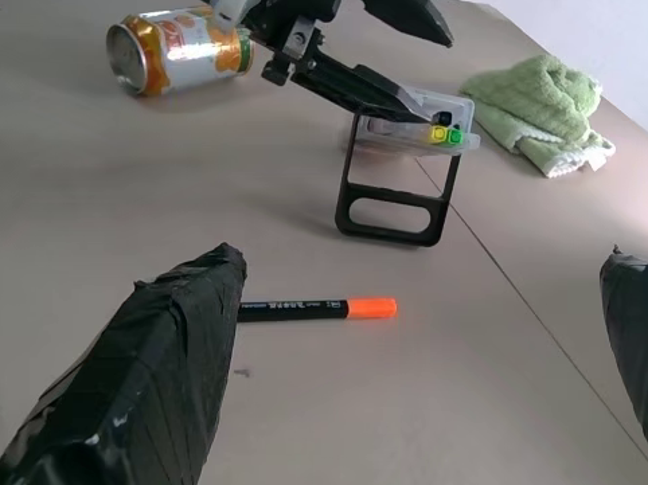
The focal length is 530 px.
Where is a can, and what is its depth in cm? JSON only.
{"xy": [163, 53], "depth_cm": 37.9}
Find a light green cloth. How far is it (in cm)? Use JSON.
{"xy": [537, 106], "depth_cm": 51.0}
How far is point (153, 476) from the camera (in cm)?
6.2
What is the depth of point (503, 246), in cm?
39.3
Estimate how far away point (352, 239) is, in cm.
34.3
